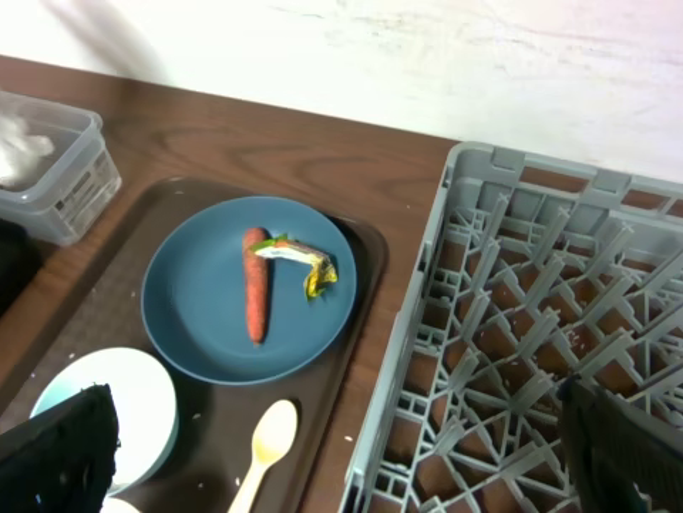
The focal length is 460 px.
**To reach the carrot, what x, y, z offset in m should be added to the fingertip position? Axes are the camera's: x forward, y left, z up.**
0.394, 0.077, 0.054

